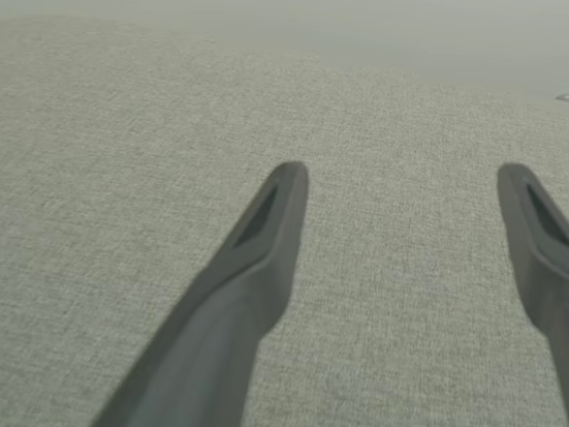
I'm checking: the surface at (114, 290) further than 0.47 m from the camera? No.
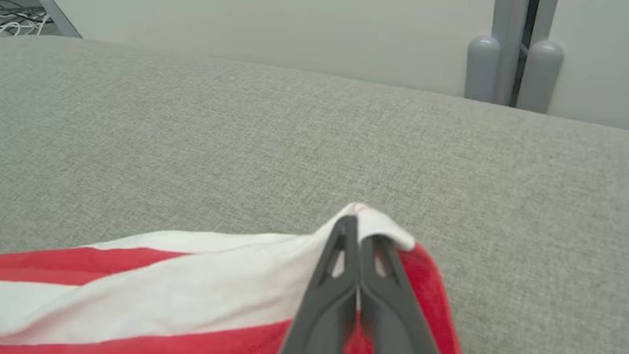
I'm checking: the surface at (172, 188) further than 0.48 m from the camera? No.
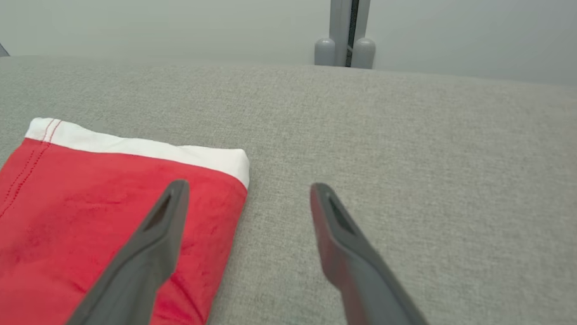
I'm checking: the surface at (229, 195) further than 0.4 m from the camera? No.
